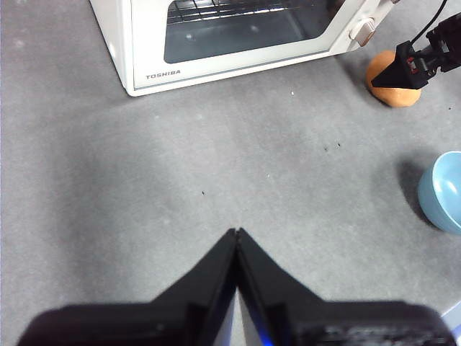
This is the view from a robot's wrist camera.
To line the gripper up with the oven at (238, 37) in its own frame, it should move 0.2 cm right and 8.9 cm up.
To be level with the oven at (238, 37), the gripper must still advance 40.0 cm.
